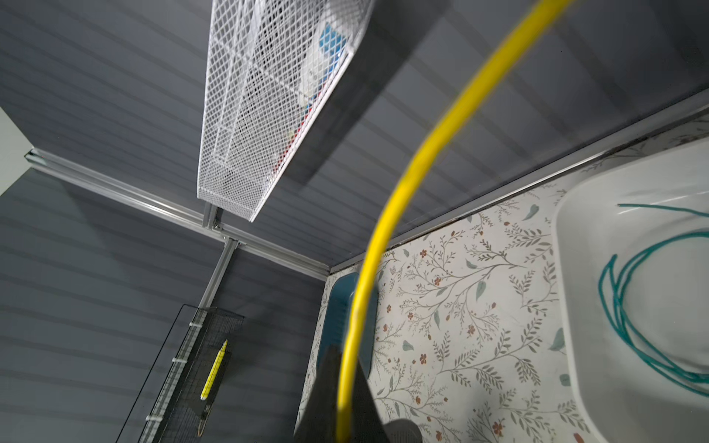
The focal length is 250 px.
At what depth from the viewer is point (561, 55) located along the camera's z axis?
28.0 centimetres

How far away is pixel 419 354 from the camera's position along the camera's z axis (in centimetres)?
45.6

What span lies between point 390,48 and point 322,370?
0.340 meters

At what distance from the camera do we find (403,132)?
40.7 centimetres

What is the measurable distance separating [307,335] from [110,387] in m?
0.533

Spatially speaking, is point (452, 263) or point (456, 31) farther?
point (452, 263)

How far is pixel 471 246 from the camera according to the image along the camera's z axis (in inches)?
17.54

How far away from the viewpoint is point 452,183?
0.482 metres

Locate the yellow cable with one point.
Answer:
(386,229)

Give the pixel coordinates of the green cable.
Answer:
(617, 308)

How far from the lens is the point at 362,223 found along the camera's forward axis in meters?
0.678

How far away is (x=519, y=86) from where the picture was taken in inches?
12.38

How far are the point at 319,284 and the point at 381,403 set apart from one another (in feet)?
1.783

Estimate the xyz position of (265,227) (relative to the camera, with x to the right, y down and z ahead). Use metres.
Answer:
(-0.251, 0.037, 0.823)

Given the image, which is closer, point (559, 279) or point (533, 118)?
point (559, 279)

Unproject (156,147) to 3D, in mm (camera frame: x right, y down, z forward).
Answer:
(-426, -149, 571)

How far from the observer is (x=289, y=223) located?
0.762 meters

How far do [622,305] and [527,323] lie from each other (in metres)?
0.097

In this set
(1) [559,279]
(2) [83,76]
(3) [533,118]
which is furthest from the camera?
(2) [83,76]
